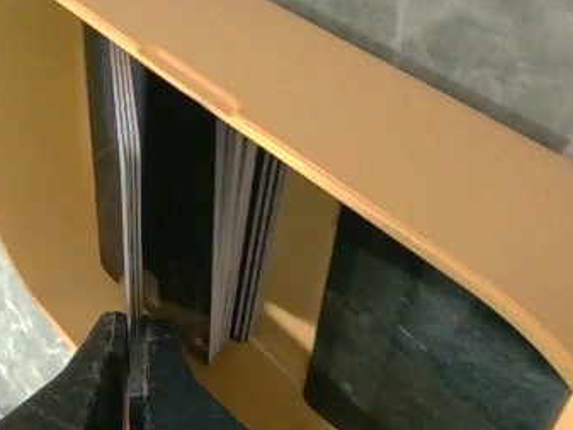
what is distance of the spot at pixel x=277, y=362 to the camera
It's roughly 19.6 cm from the lens.
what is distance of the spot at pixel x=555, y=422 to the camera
It's roughly 14.1 cm from the lens.
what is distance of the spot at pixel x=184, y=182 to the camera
It's roughly 17.4 cm from the lens.
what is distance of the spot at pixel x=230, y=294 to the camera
It's roughly 18.8 cm from the lens.
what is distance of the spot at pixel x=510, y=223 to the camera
It's roughly 10.6 cm from the lens.
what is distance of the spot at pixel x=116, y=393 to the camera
It's roughly 10.2 cm from the lens.
